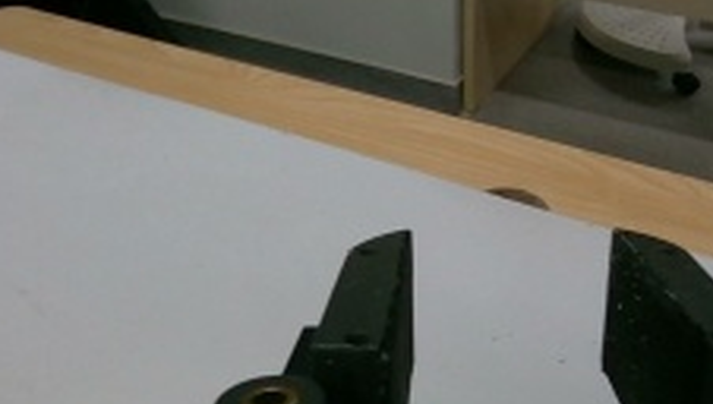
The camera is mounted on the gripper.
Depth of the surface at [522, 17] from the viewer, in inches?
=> 68.4
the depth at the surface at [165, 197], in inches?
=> 15.9
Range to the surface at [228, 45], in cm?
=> 181.6
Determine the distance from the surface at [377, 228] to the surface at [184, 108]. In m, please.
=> 0.186
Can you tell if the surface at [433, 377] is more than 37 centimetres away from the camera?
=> nope
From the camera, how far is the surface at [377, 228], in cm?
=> 36.4
